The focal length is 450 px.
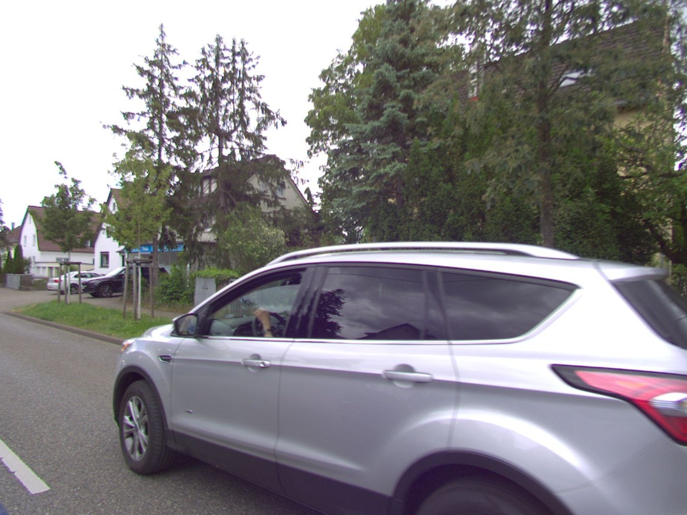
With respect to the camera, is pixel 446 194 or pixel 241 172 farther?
pixel 241 172

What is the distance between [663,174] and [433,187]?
12.6 ft

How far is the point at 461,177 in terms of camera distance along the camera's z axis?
10113 mm

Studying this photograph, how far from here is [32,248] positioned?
5846cm

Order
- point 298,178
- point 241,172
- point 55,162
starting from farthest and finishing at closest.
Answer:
1. point 298,178
2. point 241,172
3. point 55,162

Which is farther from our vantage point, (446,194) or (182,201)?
(182,201)

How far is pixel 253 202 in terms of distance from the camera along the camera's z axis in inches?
957

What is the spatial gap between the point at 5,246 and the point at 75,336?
36.6m

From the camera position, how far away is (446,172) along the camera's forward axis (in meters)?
9.63

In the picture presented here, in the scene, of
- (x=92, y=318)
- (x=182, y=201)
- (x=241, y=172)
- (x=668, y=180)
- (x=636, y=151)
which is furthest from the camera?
(x=241, y=172)

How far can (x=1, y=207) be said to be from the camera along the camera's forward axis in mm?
38180

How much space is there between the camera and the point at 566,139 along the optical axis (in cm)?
501

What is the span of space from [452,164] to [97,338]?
926 cm

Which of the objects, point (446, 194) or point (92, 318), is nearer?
point (446, 194)

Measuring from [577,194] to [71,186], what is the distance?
16563mm

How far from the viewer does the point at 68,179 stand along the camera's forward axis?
16316 mm

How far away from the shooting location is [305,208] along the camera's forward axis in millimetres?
29291

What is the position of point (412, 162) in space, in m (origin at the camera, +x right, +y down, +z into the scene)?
(1.46, -1.95, 9.55)

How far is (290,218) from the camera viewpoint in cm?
2398

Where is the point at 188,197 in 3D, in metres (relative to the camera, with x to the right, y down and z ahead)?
(-6.86, -2.57, 19.32)

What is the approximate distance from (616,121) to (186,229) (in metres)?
18.4

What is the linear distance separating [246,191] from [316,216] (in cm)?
632

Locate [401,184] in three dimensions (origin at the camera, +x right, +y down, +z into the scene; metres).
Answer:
(1.50, -1.86, 11.73)
